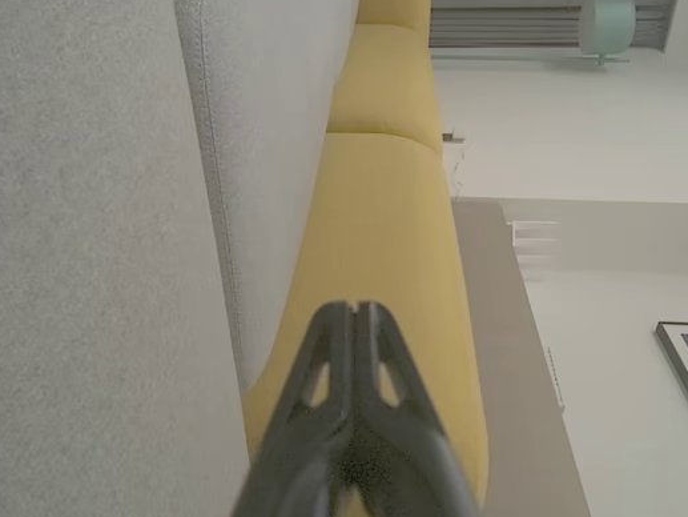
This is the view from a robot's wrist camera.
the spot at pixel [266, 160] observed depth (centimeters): 76
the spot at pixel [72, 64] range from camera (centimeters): 25
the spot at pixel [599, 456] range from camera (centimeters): 154
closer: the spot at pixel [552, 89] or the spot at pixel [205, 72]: spot at pixel [205, 72]
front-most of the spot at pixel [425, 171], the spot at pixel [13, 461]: spot at pixel [13, 461]
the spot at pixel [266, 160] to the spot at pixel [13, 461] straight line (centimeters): 57
